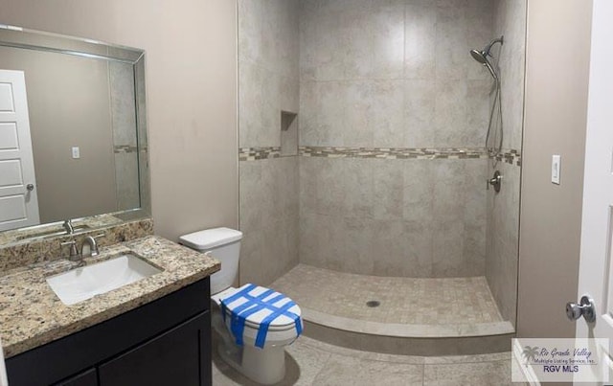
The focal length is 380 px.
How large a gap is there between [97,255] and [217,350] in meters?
1.09

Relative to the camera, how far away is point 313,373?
2.26 metres

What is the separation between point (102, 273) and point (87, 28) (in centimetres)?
111

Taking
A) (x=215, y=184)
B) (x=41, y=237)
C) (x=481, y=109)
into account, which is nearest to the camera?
(x=41, y=237)

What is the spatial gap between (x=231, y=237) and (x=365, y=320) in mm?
1125

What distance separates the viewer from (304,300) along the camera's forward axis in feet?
9.77

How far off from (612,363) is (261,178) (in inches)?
93.5

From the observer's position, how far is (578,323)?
113 cm

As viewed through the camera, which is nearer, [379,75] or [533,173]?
[533,173]

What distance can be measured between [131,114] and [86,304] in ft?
3.56

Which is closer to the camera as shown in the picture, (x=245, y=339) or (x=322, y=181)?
(x=245, y=339)

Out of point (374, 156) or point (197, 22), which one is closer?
point (197, 22)

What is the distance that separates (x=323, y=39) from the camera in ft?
11.2

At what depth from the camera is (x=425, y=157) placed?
130 inches

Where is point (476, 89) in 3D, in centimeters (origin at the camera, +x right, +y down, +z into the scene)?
(142, -86, 315)

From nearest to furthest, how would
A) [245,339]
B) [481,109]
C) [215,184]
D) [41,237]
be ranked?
1. [41,237]
2. [245,339]
3. [215,184]
4. [481,109]

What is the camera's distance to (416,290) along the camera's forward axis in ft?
10.4

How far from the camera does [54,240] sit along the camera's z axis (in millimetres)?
1636

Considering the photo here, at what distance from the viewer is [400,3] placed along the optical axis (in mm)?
3199

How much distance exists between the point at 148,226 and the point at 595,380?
6.36 feet

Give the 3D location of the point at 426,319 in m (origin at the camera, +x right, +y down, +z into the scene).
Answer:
(0.85, 0.89, 2.66)

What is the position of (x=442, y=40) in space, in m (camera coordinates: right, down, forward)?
(1.14, -1.27, 3.16)

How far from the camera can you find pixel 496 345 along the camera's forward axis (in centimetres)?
239
